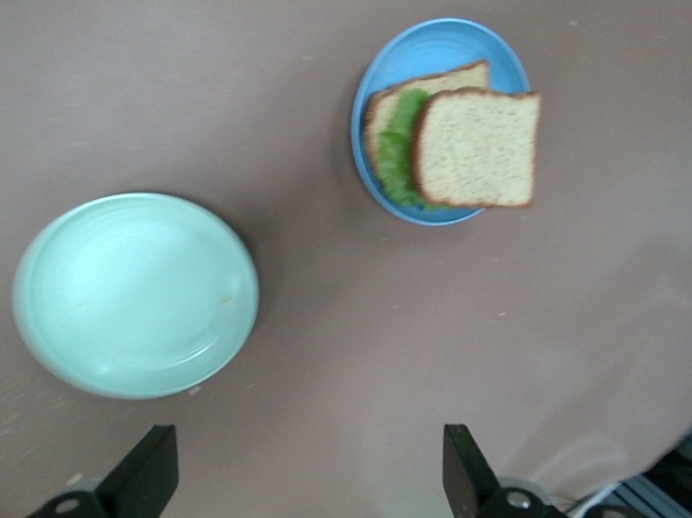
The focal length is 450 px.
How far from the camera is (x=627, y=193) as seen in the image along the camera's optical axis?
58.3 centimetres

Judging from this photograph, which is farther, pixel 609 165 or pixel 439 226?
pixel 609 165

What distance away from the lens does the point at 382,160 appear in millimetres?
440

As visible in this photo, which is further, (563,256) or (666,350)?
(666,350)

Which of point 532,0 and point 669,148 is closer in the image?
point 532,0

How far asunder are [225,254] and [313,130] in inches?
5.77

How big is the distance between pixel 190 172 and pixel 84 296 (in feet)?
0.488

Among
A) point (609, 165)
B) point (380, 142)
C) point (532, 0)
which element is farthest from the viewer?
point (609, 165)

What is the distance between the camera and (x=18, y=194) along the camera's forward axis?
0.373 m

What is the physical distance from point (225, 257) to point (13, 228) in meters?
0.179

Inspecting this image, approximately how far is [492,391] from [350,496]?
232 mm

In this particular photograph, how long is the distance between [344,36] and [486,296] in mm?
337

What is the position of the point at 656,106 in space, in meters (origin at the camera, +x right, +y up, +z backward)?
(0.382, 0.188, -0.557)

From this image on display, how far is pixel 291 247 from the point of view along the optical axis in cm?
46.3

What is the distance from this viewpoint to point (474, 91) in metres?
0.409

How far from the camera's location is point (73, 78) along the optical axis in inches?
14.33

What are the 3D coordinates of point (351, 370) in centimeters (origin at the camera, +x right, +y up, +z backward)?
(0.6, -13.0, -52.6)

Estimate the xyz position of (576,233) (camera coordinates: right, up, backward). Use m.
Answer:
(0.292, 0.033, -0.575)

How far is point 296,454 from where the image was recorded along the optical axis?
535 mm

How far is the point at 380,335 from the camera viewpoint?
526 mm

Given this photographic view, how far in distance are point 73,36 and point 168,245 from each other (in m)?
0.183

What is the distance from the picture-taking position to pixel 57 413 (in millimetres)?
434

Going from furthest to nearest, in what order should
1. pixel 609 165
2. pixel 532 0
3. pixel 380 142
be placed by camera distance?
pixel 609 165 > pixel 532 0 > pixel 380 142
